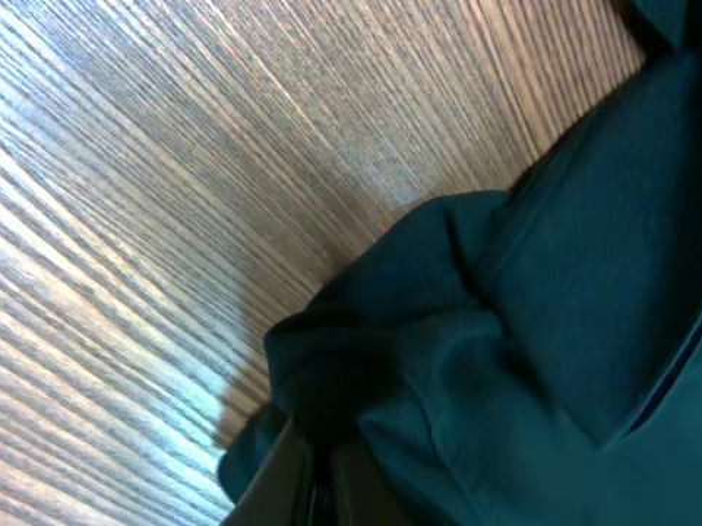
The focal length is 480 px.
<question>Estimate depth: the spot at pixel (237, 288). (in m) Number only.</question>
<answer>0.154</answer>
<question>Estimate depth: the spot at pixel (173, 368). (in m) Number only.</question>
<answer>0.159</answer>
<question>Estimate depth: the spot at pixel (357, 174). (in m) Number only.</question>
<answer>0.150</answer>
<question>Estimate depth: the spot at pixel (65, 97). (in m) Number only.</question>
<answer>0.112</answer>
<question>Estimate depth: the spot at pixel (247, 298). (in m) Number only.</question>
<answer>0.157</answer>
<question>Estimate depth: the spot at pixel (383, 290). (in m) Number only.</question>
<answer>0.168</answer>
